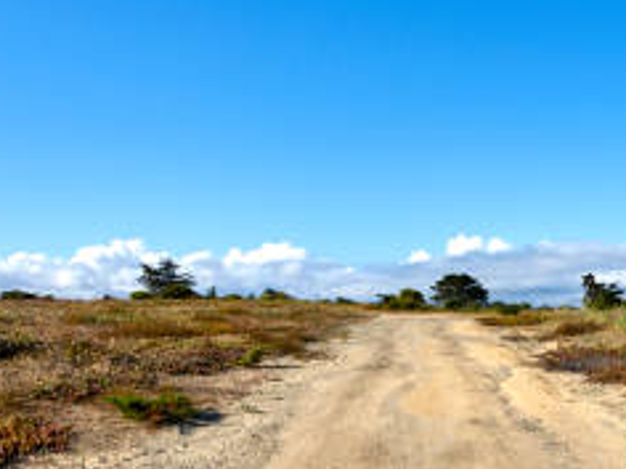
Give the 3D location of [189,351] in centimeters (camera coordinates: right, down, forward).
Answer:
(-301, 312, 1736)

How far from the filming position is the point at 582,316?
1047 inches

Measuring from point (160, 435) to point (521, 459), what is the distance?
5.20 meters

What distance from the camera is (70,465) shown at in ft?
27.3

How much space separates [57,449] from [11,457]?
57cm

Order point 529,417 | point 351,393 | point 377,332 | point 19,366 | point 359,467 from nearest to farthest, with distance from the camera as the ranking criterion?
point 359,467 → point 529,417 → point 351,393 → point 19,366 → point 377,332

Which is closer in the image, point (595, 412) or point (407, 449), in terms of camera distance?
point (407, 449)

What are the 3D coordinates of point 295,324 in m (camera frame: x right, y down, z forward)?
(-0.51, 4.08, 28.50)

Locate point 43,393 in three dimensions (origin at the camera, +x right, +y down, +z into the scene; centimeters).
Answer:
(-459, 289, 1220)

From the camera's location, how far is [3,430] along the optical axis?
30.8 feet

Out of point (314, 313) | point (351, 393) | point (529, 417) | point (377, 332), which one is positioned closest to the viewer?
point (529, 417)

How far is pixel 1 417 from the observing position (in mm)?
10285

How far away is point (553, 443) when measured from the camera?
26.8 ft

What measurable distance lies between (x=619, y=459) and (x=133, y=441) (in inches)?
259

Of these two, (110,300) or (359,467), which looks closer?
(359,467)

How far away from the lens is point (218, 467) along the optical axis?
26.1 feet

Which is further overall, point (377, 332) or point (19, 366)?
point (377, 332)

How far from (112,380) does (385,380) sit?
5.47 metres

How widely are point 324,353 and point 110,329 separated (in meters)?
7.67

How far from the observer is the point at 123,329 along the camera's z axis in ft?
72.8

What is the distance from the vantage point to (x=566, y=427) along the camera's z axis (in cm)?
896

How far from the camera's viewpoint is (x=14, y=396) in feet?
38.8

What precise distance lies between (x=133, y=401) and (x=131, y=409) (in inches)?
5.5
